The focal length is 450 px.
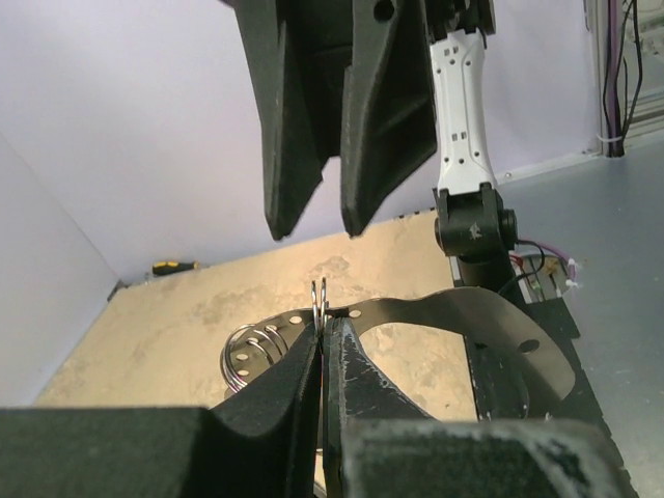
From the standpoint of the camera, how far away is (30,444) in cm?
3.3

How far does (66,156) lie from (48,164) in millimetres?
49

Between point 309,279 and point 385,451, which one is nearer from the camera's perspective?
point 385,451

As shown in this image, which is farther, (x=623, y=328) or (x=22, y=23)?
(x=22, y=23)

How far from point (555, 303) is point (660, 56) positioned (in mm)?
777

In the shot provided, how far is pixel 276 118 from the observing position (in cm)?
16.9

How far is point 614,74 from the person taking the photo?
64.9 centimetres

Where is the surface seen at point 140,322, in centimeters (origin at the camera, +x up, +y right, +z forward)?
(-13.6, -35.5, 84.6)

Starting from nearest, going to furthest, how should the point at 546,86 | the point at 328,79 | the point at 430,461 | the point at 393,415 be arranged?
the point at 430,461 < the point at 393,415 < the point at 328,79 < the point at 546,86

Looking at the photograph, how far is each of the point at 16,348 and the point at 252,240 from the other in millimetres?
449

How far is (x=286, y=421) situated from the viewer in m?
0.07

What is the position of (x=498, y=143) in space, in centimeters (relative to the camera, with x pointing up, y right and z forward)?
(18.2, 28.9, 76.1)

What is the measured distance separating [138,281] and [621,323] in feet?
3.08

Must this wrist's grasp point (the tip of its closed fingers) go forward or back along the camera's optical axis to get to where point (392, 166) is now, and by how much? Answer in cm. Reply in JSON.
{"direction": "forward", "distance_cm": 3.8}

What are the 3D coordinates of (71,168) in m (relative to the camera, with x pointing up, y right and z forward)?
(0.156, -0.506, 0.888)

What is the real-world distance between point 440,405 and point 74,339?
2.453 feet

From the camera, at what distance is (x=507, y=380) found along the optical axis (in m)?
0.47

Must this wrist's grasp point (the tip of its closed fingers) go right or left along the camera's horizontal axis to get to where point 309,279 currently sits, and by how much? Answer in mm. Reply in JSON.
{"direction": "left", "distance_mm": 37}

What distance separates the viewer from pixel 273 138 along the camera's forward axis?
0.547 ft

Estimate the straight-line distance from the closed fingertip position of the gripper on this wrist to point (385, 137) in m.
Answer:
0.08

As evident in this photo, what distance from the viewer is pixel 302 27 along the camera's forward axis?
0.19 m

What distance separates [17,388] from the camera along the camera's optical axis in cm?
77.2

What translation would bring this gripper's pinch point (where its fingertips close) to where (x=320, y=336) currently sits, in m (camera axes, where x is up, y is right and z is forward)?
(-0.001, -0.003, -0.017)

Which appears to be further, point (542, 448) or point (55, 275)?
point (55, 275)

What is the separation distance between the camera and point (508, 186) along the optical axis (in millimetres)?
754

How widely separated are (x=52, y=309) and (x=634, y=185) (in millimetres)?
1026

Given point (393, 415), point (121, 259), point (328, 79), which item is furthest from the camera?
point (121, 259)
